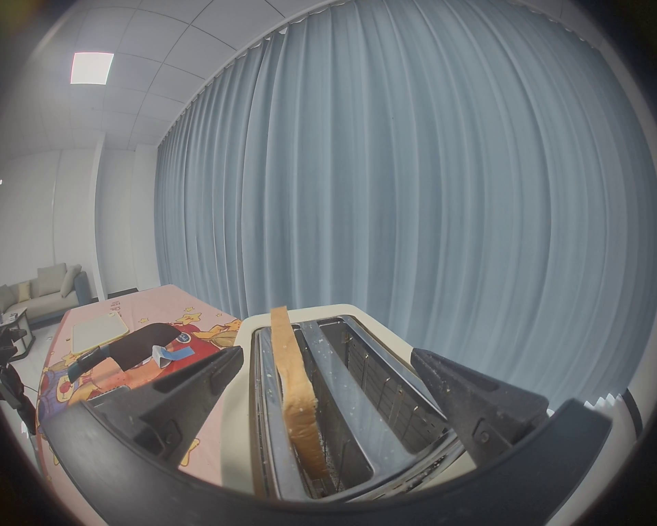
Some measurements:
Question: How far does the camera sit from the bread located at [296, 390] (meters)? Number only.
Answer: 0.059

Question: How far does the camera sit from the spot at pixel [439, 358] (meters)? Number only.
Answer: 0.077

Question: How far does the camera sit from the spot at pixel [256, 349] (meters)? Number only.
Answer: 0.122

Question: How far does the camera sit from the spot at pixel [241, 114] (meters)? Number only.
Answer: 1.031

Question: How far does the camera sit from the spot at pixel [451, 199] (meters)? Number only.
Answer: 0.592

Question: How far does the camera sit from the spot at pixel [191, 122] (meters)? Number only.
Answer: 1.466

